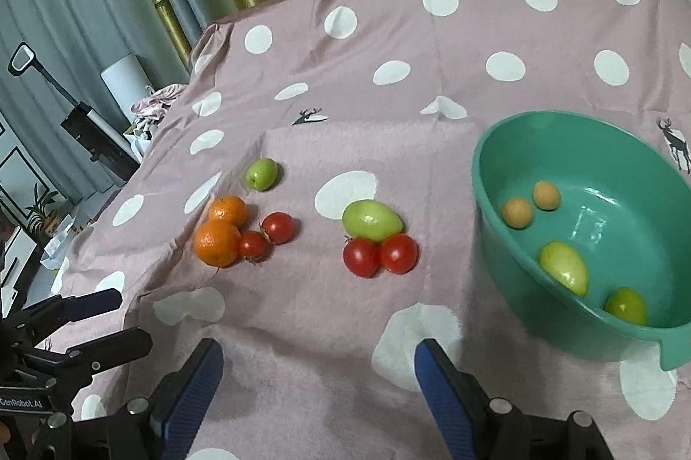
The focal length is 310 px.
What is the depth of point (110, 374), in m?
0.235
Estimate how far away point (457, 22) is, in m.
0.385
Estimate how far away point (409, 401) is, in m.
0.144
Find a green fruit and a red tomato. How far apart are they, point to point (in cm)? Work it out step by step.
Green fruit: pixel (369, 219), depth ≈ 23.5 cm
Red tomato: pixel (397, 250), depth ≈ 21.8 cm
Difference in the image plane ≈ 3.1 cm
Depth difference = 23.5 − 21.8 = 1.7 cm
Straight-line distance = √(difference in the image plane² + depth difference²) = √(3.1² + 1.7²) = 3.5 cm
